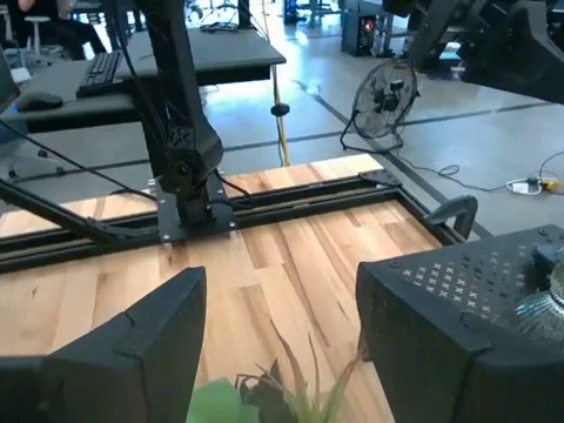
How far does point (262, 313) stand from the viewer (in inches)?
19.50

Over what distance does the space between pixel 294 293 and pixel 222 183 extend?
30.5cm

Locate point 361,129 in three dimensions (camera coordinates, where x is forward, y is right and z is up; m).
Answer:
(2.695, 0.542, 0.565)

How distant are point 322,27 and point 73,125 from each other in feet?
16.684

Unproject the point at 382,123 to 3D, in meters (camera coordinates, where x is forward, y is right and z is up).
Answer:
(2.729, 0.694, 0.611)

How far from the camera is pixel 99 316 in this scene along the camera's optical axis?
484mm

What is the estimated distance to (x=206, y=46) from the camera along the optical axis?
45.33 inches

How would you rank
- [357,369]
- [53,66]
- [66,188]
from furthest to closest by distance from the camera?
[66,188] → [53,66] → [357,369]

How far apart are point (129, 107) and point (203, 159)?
1.886 feet

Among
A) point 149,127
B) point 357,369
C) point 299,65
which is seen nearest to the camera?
point 357,369

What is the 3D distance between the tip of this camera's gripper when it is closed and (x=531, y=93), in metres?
0.265

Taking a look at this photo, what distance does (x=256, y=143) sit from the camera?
2.780 m

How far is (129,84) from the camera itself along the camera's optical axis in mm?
994

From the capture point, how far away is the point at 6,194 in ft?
1.592

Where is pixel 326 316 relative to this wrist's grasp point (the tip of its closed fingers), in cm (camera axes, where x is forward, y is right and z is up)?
(38.4, 5.4, -11.5)

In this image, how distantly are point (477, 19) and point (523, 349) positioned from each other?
27.9 centimetres

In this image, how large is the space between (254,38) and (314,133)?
1.707m

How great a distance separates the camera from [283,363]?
0.437 meters

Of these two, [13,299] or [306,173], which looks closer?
[13,299]

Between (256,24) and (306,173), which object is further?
(256,24)

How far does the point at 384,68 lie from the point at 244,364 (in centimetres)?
248.1

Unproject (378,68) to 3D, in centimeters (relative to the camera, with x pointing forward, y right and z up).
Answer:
(253.2, 62.3, 92.6)

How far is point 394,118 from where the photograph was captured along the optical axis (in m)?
2.770

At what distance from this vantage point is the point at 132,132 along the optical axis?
2.947 m

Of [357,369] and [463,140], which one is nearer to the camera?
[357,369]

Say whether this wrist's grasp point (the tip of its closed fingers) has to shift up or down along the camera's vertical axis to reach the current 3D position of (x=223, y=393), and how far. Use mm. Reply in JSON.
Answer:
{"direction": "down", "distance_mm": 97}

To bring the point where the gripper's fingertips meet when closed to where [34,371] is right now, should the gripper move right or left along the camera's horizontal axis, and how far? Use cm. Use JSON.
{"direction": "left", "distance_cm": 2.3}
